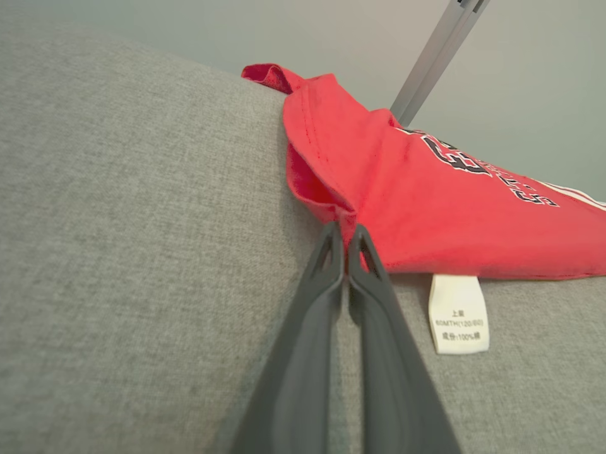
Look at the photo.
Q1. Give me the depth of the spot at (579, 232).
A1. 181 mm

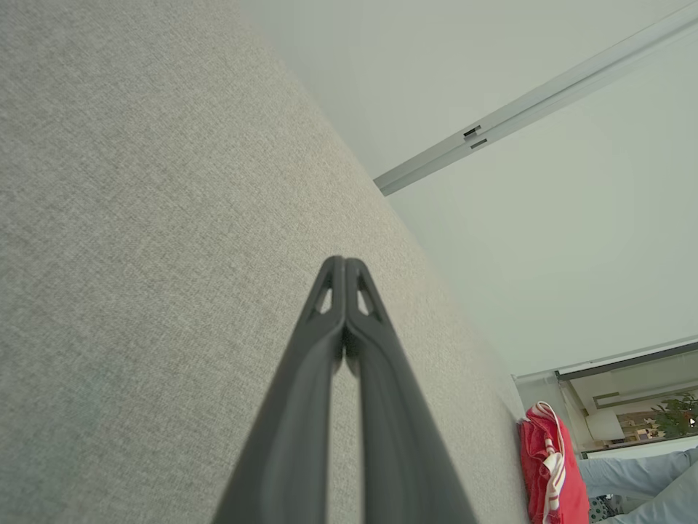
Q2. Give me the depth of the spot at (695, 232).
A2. 860 mm

